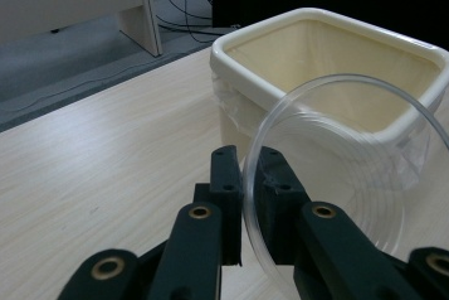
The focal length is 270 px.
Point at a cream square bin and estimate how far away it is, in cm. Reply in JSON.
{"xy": [310, 43], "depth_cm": 30.5}
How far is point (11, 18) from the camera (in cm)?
124.0
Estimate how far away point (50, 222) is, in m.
0.283
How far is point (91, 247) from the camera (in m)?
0.265
